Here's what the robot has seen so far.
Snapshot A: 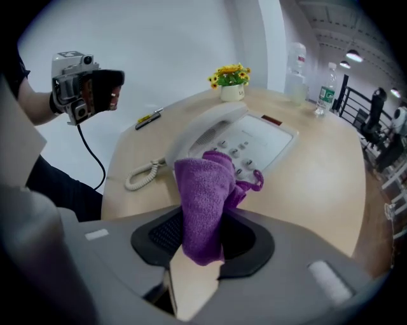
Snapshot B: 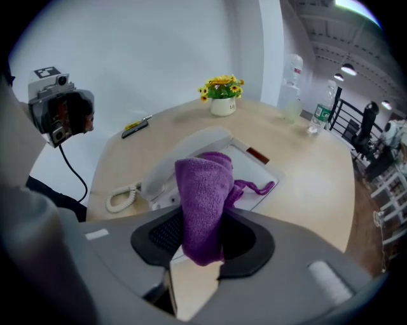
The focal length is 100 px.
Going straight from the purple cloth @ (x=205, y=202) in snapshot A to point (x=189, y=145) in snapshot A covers 112 mm.
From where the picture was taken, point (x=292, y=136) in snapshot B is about 266 mm away.
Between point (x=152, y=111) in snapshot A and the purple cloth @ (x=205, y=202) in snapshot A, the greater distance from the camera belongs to point (x=152, y=111) in snapshot A.
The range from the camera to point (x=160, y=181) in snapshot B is 144 mm.
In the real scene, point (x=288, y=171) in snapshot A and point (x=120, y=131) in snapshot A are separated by 911 mm, point to point.
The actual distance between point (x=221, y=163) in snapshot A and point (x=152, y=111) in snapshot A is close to 748 mm.
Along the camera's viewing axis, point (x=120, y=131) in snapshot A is 561 mm out.
